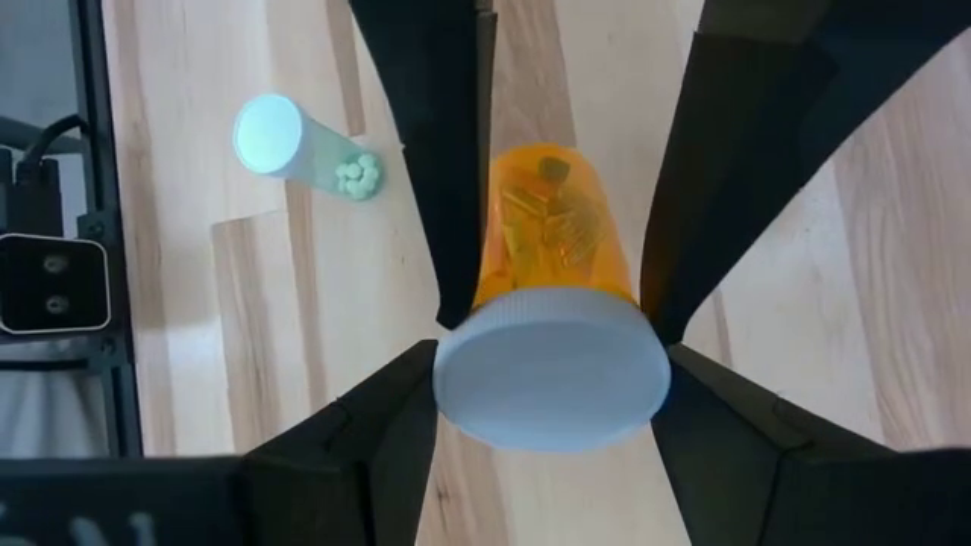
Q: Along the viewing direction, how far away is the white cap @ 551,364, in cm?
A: Roughly 8.9 cm.
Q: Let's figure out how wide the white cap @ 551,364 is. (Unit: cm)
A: Just about 4.3 cm.
